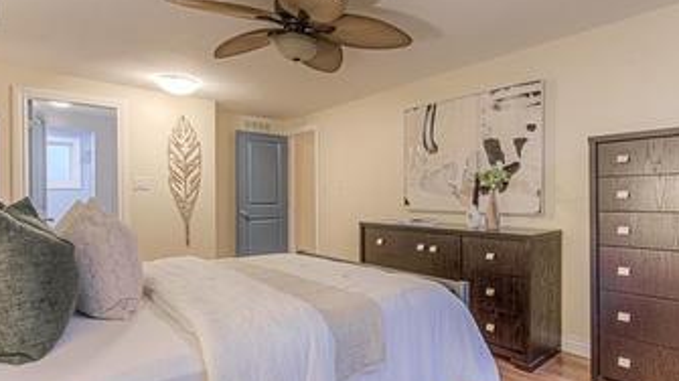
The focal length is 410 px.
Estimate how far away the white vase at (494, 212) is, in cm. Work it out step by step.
Edges: (490, 191), (494, 230)
Real size: about 30.1 cm
Size in the image = sqrt((494 - 490)^2 + (230 - 191)^2) = 39 px
Distance from the camera = focal length * real size / size in the image = 410 * 30.1 / 39 = 316.4 cm
